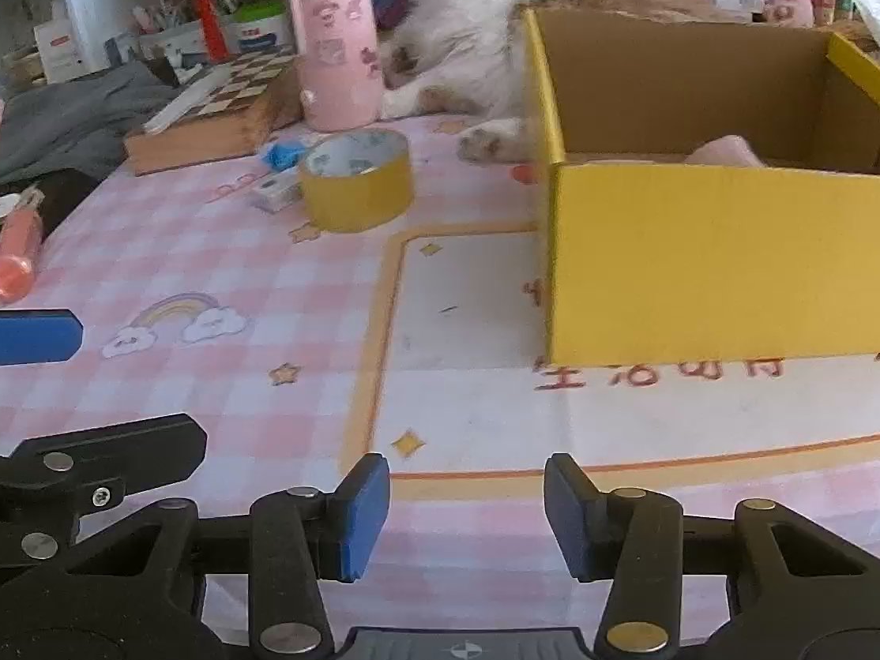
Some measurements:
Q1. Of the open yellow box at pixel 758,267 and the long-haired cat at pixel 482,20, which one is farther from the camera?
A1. That's the long-haired cat.

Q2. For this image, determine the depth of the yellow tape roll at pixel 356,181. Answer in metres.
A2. The yellow tape roll at pixel 356,181 sits about 0.384 metres away.

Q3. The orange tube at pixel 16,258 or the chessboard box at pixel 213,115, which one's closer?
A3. Going with the orange tube.

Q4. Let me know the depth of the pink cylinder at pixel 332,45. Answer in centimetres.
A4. About 49.4 centimetres from the camera.

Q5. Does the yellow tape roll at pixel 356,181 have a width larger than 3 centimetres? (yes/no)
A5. yes

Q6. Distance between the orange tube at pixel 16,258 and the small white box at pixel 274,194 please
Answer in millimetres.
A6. Best guess: 226 millimetres.

